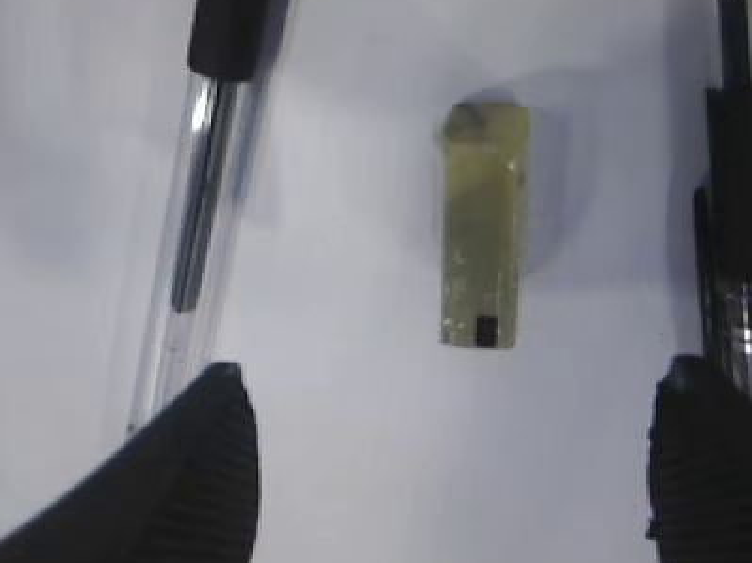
**Question:** Sweeping left in the camera image, does the gripper travel away from or toward the black grip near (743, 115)?
**Answer:** Away from

**Question:** Suppose the image were accidentally flipped top-to-bottom. On which side of centre would the black grip then be, left or right?
**Answer:** Right

